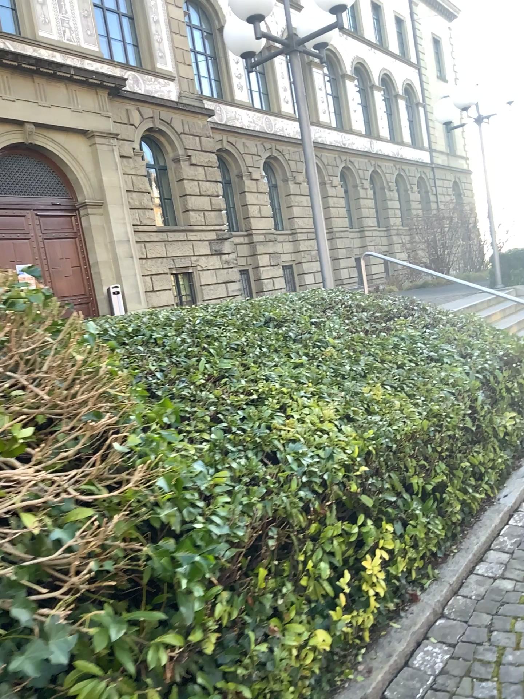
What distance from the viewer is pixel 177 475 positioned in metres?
1.78

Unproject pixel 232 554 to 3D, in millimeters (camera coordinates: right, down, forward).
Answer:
(-99, 728, 1984)

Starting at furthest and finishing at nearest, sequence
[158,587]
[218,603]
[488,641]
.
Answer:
1. [488,641]
2. [158,587]
3. [218,603]

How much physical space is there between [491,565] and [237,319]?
77.1 inches

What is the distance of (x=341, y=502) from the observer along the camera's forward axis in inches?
95.0

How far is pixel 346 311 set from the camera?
14.4ft

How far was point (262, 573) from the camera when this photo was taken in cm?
198

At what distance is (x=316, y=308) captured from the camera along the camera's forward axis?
4297 millimetres

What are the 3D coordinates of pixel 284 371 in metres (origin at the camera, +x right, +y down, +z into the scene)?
(0.12, 0.15, 3.04)

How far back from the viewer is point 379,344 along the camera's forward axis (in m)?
3.87

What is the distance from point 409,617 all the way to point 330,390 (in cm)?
111

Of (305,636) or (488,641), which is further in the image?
(488,641)

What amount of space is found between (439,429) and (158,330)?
65.6 inches

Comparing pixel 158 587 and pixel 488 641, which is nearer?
pixel 158 587

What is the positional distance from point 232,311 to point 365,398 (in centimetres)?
118

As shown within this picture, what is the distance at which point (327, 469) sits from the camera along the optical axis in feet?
7.79

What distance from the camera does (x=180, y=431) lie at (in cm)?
240

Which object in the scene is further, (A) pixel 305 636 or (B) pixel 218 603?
(A) pixel 305 636

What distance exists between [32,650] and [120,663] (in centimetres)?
29

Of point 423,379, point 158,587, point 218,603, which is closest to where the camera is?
point 218,603

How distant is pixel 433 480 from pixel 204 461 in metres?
1.45

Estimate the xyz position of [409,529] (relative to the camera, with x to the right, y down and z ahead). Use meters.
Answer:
(0.72, 0.91, 2.80)

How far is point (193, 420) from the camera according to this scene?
2.41 metres
